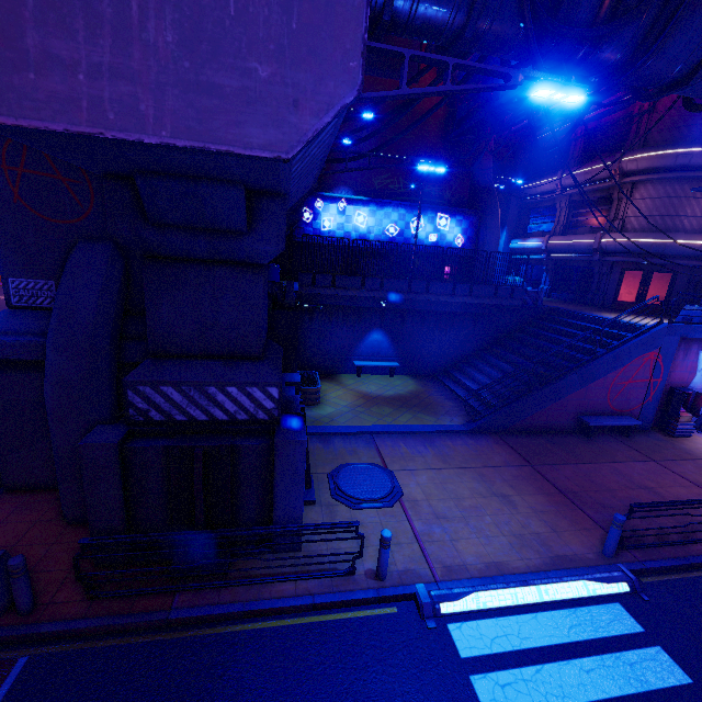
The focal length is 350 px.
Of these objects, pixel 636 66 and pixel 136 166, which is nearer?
pixel 136 166

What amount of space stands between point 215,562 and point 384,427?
7.82 meters

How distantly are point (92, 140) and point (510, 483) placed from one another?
12017mm

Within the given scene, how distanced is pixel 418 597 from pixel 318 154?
8.10 metres

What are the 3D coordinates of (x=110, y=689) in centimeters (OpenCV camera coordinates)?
(-355, 499, 518)

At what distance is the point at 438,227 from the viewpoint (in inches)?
952

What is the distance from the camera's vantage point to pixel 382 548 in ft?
22.6

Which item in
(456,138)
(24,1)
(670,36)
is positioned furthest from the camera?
(456,138)

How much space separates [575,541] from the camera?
336 inches

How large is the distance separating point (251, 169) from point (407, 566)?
7897mm

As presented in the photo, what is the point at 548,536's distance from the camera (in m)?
8.59

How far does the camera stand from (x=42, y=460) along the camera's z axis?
8.62 m

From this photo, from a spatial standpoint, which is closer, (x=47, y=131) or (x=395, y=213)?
(x=47, y=131)

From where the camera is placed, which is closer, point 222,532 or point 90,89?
point 90,89

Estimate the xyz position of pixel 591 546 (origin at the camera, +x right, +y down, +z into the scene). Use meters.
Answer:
(5.76, 4.68, 8.39)

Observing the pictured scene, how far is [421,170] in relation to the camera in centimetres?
2372

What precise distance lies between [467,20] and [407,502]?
10.4 meters

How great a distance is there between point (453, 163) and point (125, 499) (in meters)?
25.9

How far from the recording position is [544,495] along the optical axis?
10.2 metres

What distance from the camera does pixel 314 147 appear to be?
4.67 metres

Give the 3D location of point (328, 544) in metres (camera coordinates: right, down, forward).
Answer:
(-0.50, 4.32, 7.84)

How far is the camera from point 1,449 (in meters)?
8.38

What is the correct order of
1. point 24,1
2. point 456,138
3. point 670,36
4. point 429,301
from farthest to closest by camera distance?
point 456,138, point 429,301, point 670,36, point 24,1
